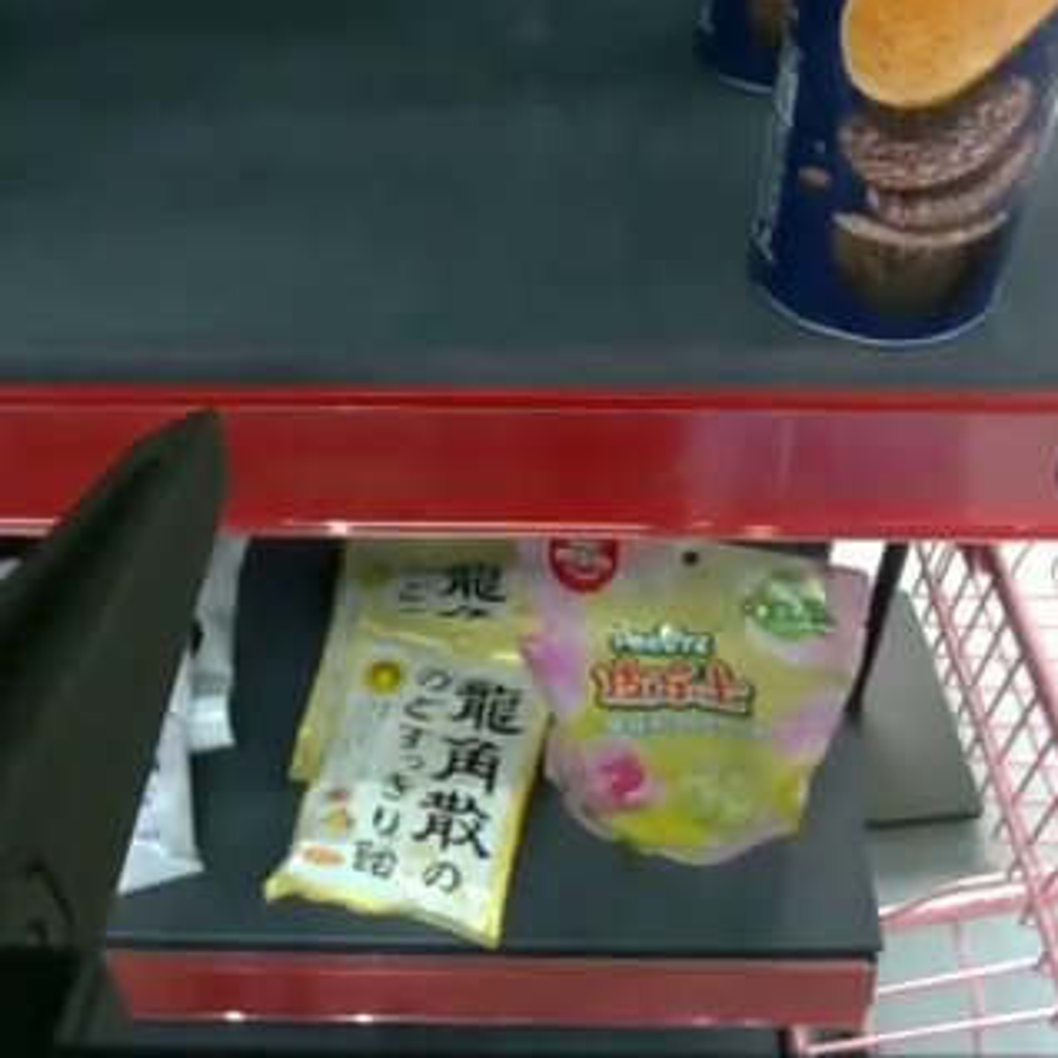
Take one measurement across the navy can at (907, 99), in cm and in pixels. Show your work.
Real size ≈ 5.9 cm
Opposite edges: (780, 79), (1049, 123)
Apparent size = sqrt((1049 - 780)^2 + (123 - 79)^2) = 273 px
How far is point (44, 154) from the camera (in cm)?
35.5
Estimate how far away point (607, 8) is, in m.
0.43
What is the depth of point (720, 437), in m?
0.27
